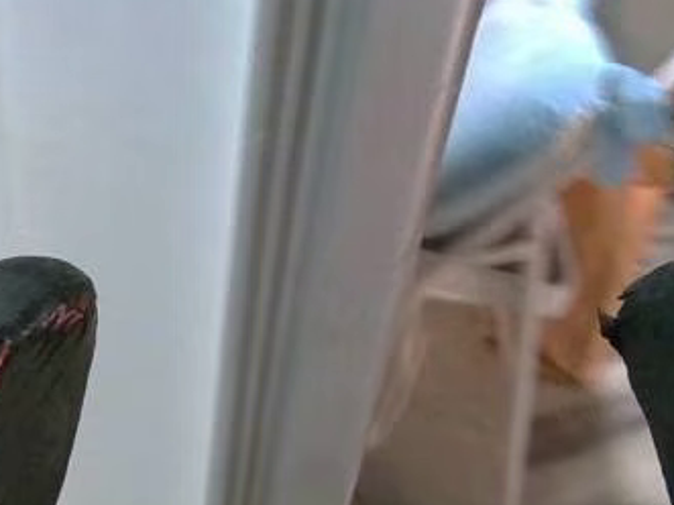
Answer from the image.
Query: what depth is point (39, 300) at
Measure in cm.
Result: ~8.3cm.
Query: Point (62, 457) closer than point (471, 298)? Yes or no?
Result: Yes.
Query: depth of point (626, 82)
Measure in cm.
Result: ~75.2cm.
Query: Which is the more distant of point (670, 465) and point (638, 23)?
Result: Point (638, 23).
Query: Quick one: depth of point (503, 292)? Measure in cm.
Result: ~88.8cm.
Query: How much is the distance from point (626, 82) to point (471, 298)? Measure in cm.
Result: ~27.7cm.
